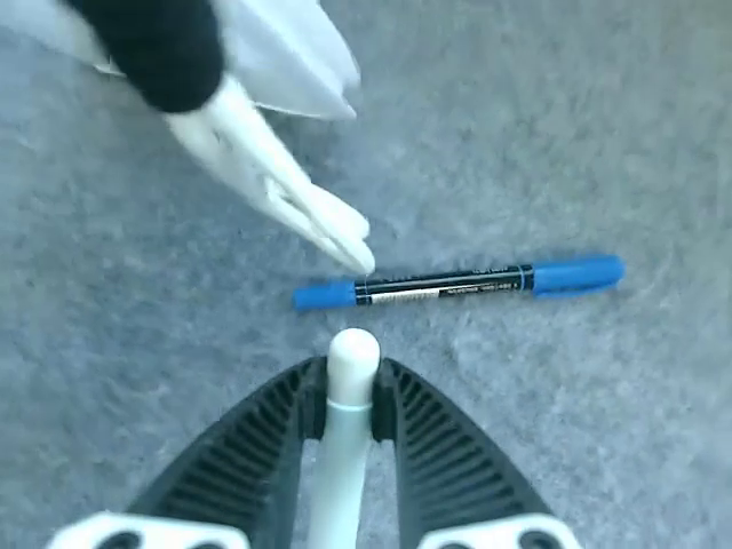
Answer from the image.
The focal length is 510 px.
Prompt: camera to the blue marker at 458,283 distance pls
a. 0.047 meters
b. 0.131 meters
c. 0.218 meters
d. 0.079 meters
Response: c

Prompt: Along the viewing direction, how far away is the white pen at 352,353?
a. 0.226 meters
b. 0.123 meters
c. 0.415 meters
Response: b

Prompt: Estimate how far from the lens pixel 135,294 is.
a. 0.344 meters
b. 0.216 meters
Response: b

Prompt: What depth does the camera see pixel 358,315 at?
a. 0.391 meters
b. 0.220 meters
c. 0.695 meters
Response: b

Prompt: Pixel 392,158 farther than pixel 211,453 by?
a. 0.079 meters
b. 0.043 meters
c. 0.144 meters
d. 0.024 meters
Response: c

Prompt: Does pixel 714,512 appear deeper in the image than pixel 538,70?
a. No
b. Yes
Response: a

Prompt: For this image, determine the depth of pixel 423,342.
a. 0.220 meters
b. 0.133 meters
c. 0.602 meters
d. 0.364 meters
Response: a

